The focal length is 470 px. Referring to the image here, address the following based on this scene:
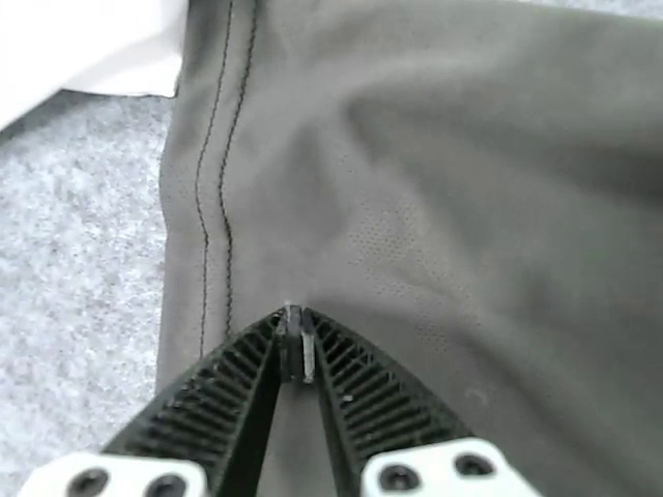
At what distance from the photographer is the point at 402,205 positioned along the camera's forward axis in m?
0.13

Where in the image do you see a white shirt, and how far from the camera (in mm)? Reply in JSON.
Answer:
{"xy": [93, 40], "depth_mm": 126}

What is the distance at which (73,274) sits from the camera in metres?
0.14

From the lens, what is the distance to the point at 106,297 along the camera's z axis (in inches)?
5.43

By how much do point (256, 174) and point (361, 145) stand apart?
0.03 metres

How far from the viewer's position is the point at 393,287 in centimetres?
13.0

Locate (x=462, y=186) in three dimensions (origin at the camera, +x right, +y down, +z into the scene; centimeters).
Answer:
(3.9, -1.5, 12.9)

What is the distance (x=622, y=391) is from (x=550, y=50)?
0.09m

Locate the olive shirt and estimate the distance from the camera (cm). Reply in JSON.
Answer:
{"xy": [435, 187], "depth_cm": 13.0}

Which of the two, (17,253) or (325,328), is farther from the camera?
(17,253)

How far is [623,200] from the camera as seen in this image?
4.80 inches

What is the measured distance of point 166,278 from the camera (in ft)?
0.45

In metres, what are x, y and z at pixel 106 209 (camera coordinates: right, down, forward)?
(-0.062, -0.010, 0.138)

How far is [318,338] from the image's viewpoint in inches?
4.56

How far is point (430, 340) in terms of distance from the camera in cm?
12.8

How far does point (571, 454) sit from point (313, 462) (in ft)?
0.22

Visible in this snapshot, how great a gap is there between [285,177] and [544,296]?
77mm

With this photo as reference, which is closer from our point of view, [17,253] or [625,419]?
[625,419]
